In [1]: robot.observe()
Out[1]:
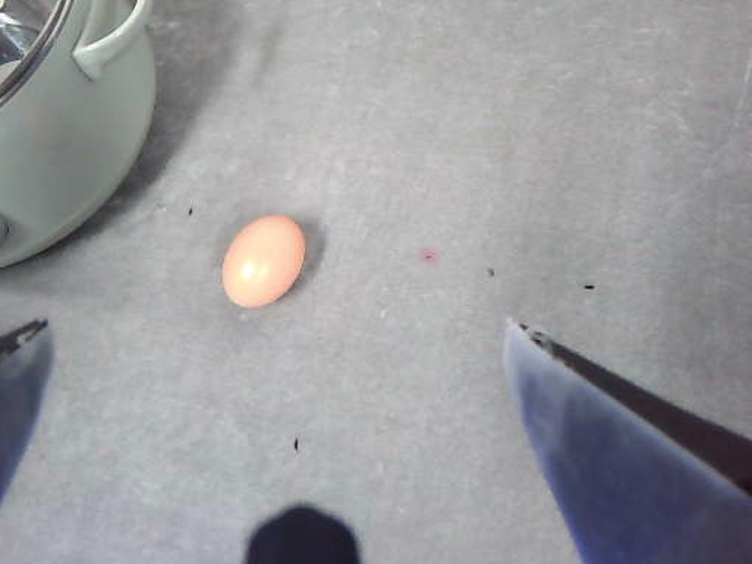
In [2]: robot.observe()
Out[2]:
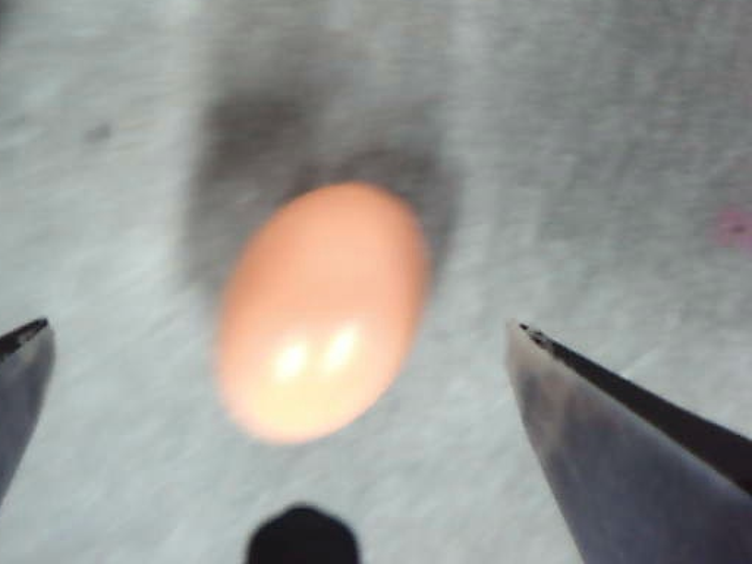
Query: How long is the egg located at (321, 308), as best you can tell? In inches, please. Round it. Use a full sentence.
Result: The overall length of the egg located at (321, 308) works out to 2 inches.
